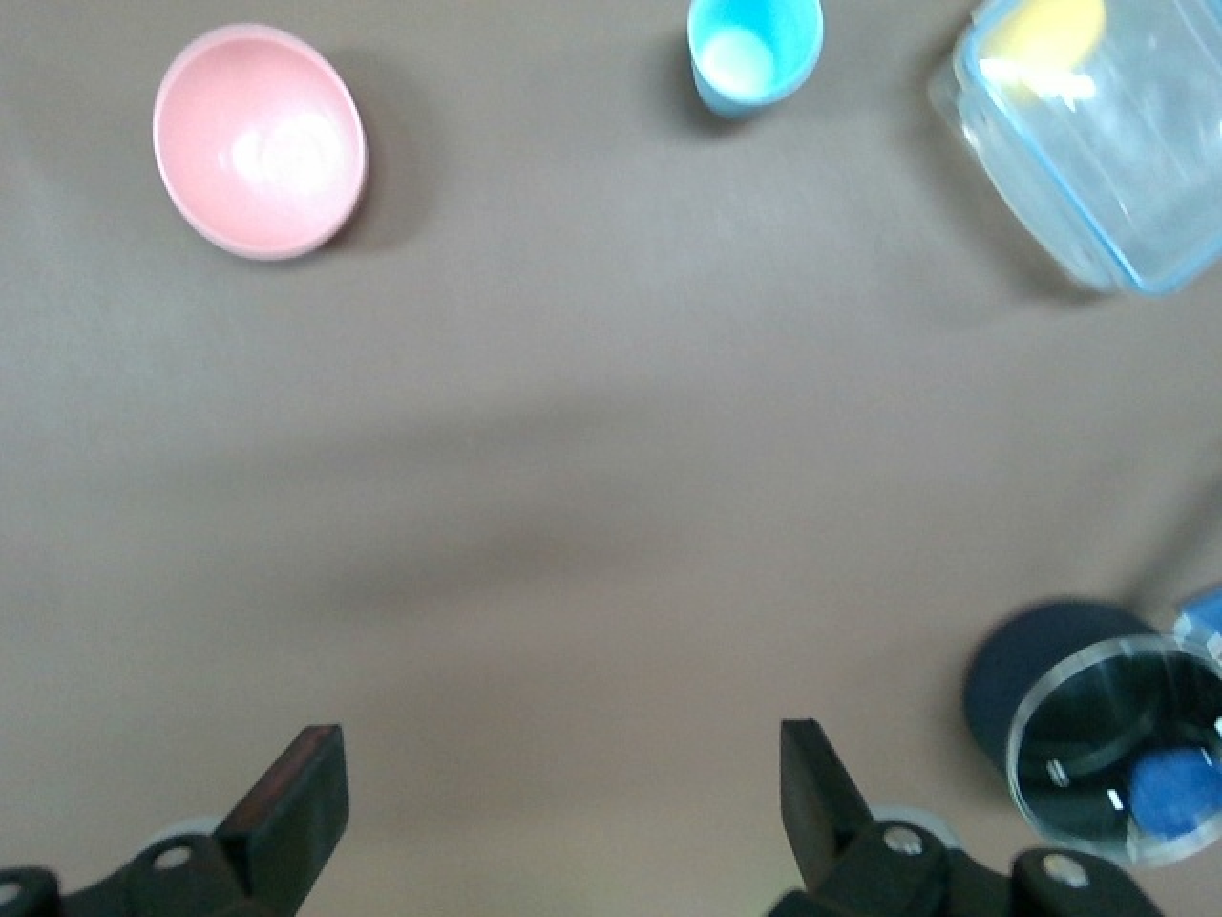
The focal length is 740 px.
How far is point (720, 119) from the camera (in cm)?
50.6
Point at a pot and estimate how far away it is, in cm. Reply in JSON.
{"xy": [1108, 736], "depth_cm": 55.8}
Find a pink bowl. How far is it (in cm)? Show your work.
Position in the image: (260, 138)
Edge pixels: (167, 188), (349, 96)
Size in pixels = √((349 - 167)² + (188 - 96)²) = 204 px
True size ≈ 13.7 cm
Distance = focal length × true size / size in pixels = 740 × 13.7 / 204 = 49.7 cm
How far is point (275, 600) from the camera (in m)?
0.587
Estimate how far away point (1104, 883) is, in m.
0.092
